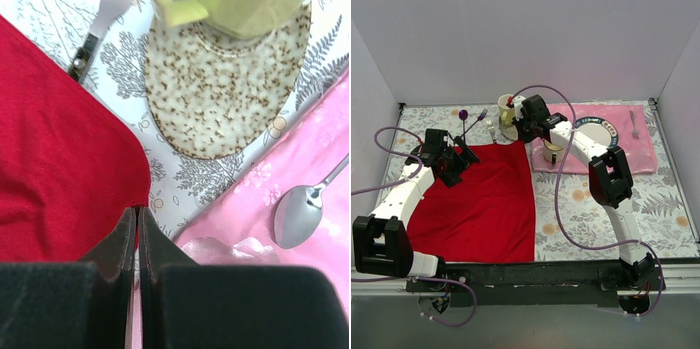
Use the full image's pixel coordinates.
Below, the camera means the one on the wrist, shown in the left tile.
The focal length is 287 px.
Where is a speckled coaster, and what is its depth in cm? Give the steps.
Location: (227, 95)
Opposite edges: (146, 92), (298, 75)
Size in the image = √((298 − 146)² + (92 − 75)²) = 153 px
True size ≈ 11.3 cm
Distance from the camera = focal length × true size ÷ size in the image = 287 × 11.3 ÷ 153 = 21.2 cm
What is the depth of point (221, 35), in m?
0.22
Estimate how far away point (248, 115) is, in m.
0.22
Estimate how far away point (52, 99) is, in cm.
21.8
